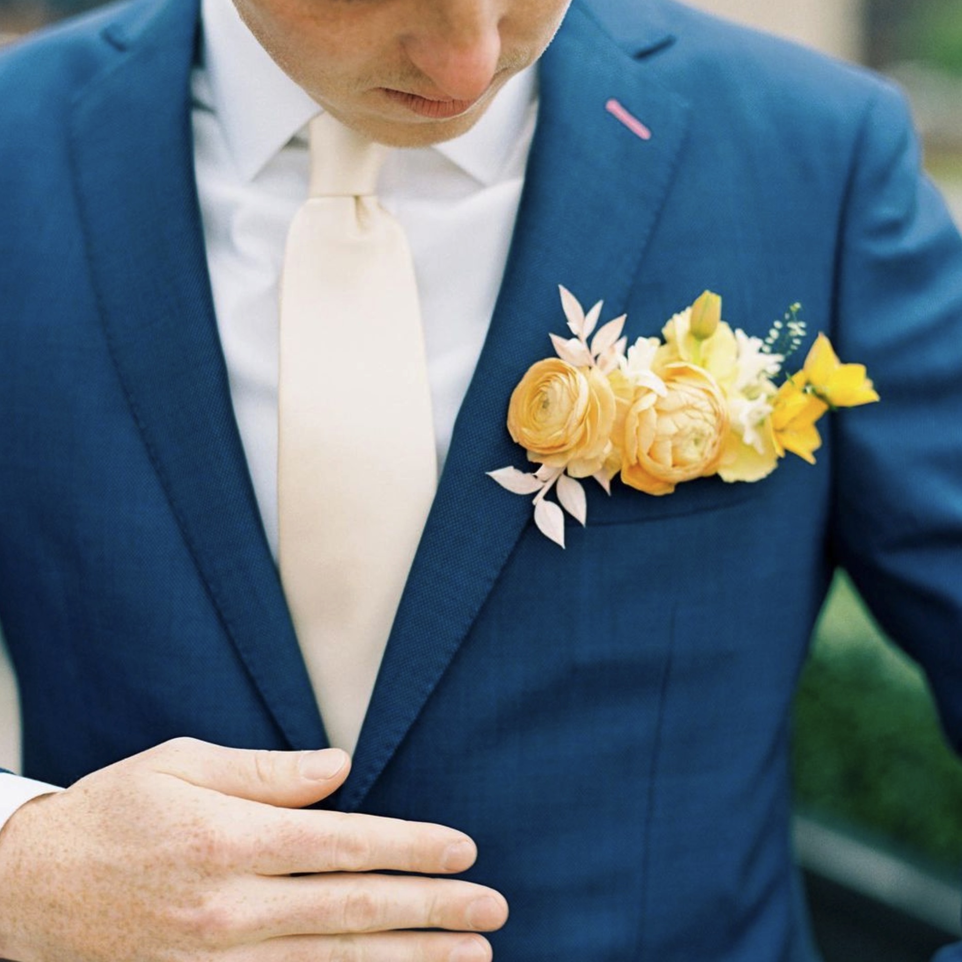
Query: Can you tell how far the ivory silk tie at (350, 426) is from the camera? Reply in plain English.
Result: About 92.0 centimeters from the camera.
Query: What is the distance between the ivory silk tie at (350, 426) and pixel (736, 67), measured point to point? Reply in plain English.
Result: ~27.8 centimeters
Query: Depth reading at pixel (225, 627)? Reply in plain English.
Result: Somewhere near 92.1 centimeters.
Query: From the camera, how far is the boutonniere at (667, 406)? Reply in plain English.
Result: It's roughly 89.9 centimeters from the lens.
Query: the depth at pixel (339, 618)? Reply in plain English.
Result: 92.6 centimeters.
